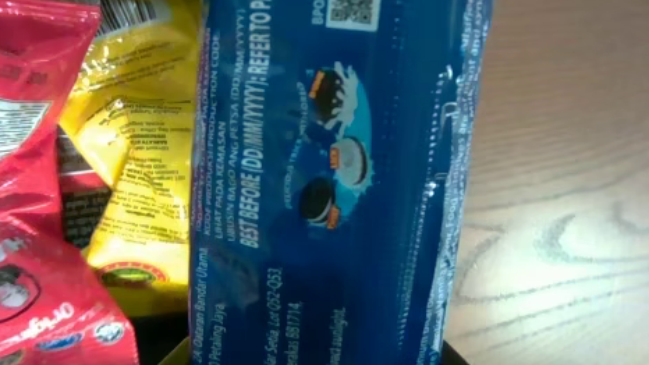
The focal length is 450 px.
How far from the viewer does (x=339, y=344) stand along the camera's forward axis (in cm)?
6.0

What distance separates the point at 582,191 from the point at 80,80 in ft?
1.104

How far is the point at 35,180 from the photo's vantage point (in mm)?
154

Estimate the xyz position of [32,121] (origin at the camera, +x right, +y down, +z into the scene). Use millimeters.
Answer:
(-92, -19, 139)

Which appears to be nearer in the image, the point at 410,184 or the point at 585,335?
the point at 410,184

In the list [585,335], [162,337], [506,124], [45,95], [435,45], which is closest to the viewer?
[435,45]

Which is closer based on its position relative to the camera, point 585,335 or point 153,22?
point 153,22

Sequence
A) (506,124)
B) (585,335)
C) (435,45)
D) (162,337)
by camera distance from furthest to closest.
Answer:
(585,335) → (506,124) → (162,337) → (435,45)

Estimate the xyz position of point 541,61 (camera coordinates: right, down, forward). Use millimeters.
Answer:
(140, -78, 299)

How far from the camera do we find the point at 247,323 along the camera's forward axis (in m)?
0.062

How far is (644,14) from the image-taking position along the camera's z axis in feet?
1.106

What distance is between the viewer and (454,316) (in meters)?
0.304

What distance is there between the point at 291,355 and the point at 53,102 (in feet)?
0.404

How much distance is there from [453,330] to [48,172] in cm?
25.9

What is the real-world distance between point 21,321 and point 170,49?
10.0 cm

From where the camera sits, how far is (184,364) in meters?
0.077

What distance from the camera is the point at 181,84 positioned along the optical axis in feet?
0.523

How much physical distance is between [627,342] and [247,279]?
0.464 m

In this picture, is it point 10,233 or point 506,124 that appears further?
point 506,124

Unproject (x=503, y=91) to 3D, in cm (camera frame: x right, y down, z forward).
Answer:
(11.2, -5.7, 28.9)

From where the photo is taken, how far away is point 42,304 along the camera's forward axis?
13.8cm

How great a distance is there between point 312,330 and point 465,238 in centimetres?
25.4

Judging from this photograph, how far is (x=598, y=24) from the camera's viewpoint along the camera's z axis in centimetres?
31.7
